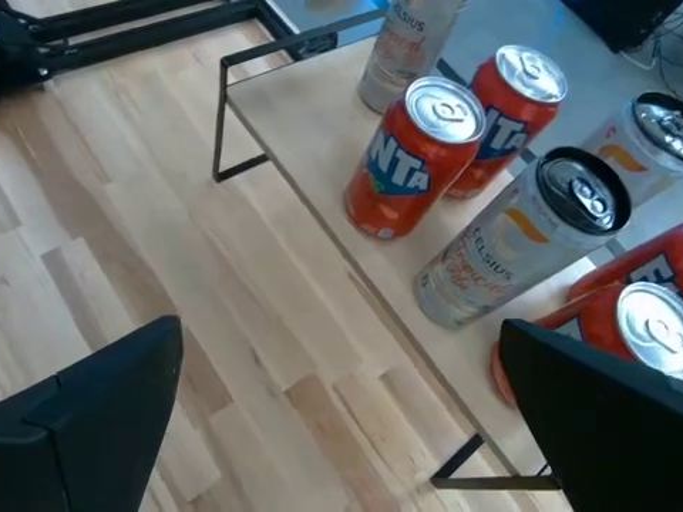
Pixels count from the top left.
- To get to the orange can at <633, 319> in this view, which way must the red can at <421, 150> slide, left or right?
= right
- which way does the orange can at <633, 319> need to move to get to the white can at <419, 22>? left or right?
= left
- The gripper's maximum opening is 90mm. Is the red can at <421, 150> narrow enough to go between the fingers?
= Yes
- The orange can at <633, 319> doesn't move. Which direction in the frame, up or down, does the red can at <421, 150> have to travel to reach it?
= down
